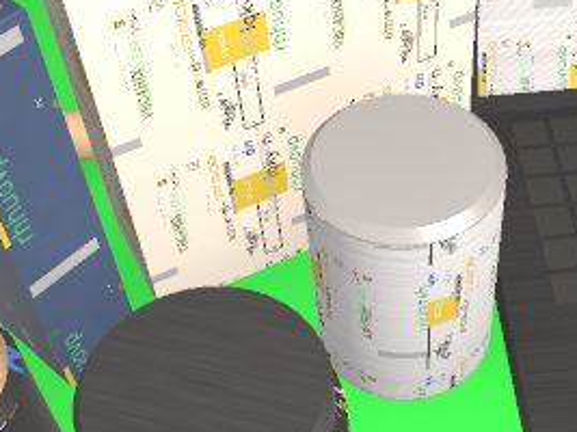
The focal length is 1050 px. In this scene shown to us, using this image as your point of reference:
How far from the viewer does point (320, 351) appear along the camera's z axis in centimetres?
28.1

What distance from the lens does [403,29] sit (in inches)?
16.47

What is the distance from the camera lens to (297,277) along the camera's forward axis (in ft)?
1.578

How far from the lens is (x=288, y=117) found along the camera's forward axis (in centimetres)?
42.4

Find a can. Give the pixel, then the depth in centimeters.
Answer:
(405, 240), 35.2 centimeters

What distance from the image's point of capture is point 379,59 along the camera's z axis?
0.424 meters

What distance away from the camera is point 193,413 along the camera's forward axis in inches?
10.69
